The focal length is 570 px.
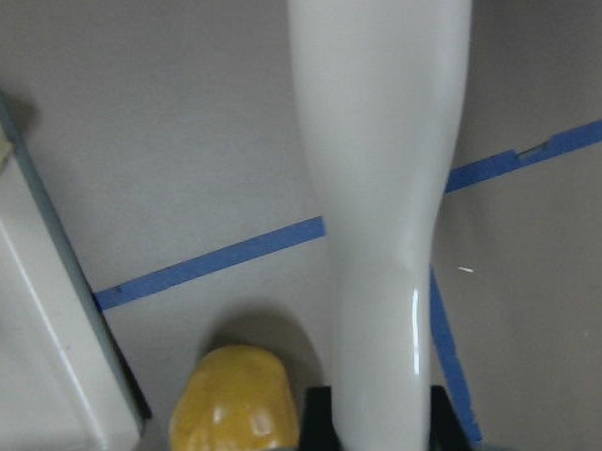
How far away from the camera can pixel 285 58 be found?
8.99 inches

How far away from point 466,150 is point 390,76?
0.137 meters

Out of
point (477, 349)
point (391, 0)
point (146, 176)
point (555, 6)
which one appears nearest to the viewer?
point (391, 0)

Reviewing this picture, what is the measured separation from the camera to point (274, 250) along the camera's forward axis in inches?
10.24

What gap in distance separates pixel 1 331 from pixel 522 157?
0.829 feet

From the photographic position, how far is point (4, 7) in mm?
223

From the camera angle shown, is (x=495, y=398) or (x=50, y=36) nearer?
(x=50, y=36)

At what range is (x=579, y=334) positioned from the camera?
0.276 meters

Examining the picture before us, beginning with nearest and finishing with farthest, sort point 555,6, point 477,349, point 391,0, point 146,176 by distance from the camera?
point 391,0
point 555,6
point 146,176
point 477,349

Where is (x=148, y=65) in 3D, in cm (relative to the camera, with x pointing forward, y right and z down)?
(23.1, -6.1, -6.4)

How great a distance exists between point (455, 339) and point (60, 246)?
0.190 m

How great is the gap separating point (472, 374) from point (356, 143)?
0.204 metres

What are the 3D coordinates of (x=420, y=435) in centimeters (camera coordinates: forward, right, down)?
(13.1, 2.8, 4.9)

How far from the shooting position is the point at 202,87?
23.4cm

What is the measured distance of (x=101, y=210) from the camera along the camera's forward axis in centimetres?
25.5

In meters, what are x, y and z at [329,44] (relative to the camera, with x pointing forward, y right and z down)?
(0.116, 0.006, -0.037)

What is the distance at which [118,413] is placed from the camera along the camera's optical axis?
0.295m

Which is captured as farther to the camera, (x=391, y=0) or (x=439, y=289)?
(x=439, y=289)

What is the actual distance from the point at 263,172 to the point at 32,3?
0.360 ft

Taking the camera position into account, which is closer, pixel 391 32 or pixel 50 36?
pixel 391 32

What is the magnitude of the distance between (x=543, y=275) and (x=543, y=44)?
0.350 feet

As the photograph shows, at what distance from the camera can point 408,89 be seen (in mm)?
115

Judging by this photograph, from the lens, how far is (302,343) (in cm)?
27.9
